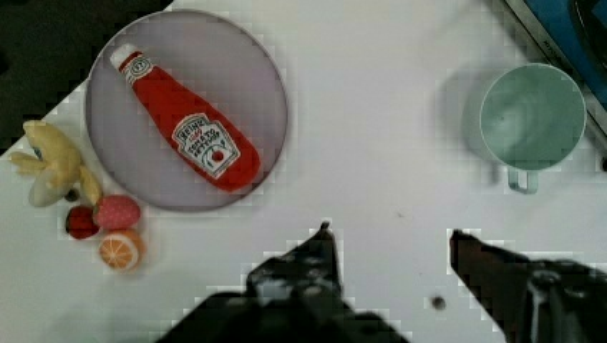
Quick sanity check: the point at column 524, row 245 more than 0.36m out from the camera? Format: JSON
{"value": true}
